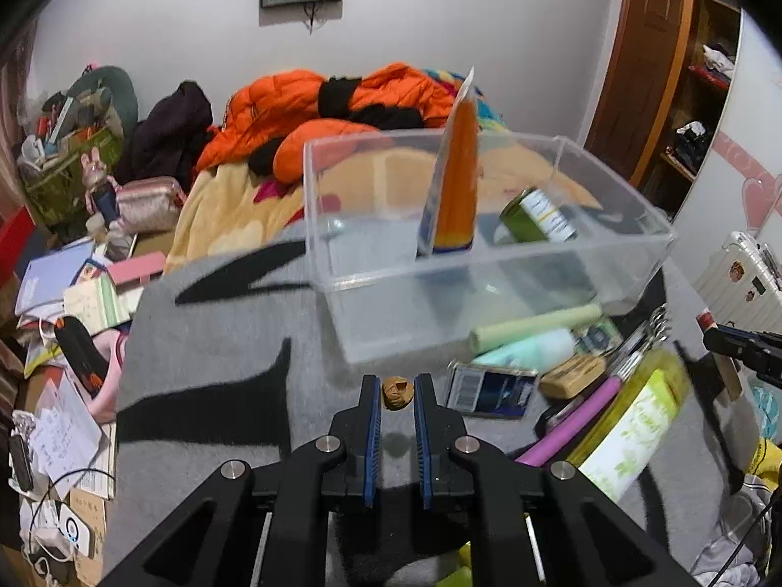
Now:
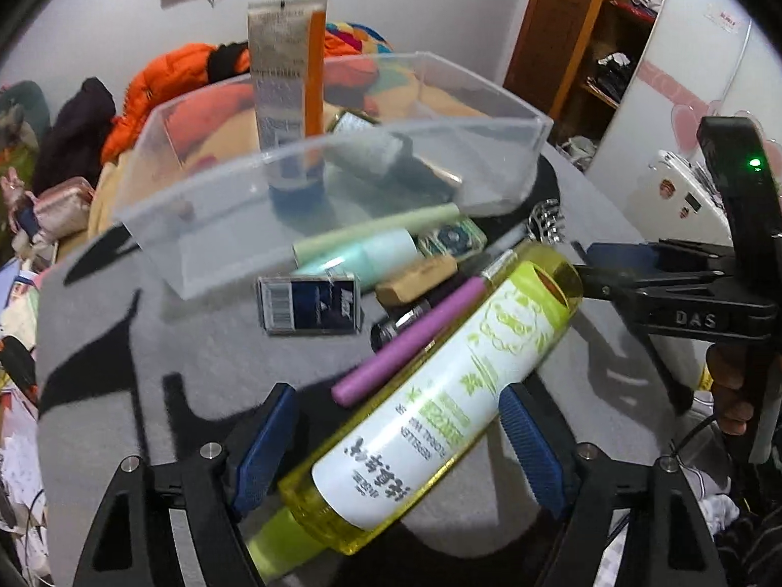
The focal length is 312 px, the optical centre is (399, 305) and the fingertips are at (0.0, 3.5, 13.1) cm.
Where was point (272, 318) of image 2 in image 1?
[456, 400]
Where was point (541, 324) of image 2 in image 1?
[665, 422]
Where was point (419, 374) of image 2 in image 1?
[588, 462]
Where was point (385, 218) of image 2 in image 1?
[546, 314]
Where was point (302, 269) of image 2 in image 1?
[484, 358]
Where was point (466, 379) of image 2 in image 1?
[618, 467]
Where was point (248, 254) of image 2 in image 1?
[416, 328]
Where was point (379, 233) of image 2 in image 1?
[546, 330]
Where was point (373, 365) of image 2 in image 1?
[540, 449]
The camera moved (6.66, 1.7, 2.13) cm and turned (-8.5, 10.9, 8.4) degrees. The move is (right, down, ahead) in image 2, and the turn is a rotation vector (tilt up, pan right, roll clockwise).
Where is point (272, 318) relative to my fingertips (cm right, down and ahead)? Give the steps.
In image 1: (456, 400)
Lens distortion: too large to triangulate
Estimated depth: about 14.4 cm
Right of the camera: about -6.2 cm
Down from the camera: about 0.6 cm
Offset = (right, down, depth) - fingertips = (-6.2, 0.6, 14.4) - (0.0, 3.5, 13.1) = (-6.2, -2.9, 1.3) cm
Is that point where the fingertips would close? no
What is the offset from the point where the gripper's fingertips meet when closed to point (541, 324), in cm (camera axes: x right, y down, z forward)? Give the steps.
In image 1: (665, 422)
Lens distortion: too large to triangulate
Estimated depth: about 13.0 cm
Right of the camera: about 6.4 cm
Down from the camera: about 0.8 cm
Offset = (right, down, depth) - fingertips = (6.4, 0.8, 13.0) - (0.0, 3.5, 13.1) = (6.4, -2.7, -0.1) cm
Is that point where the fingertips would close? no
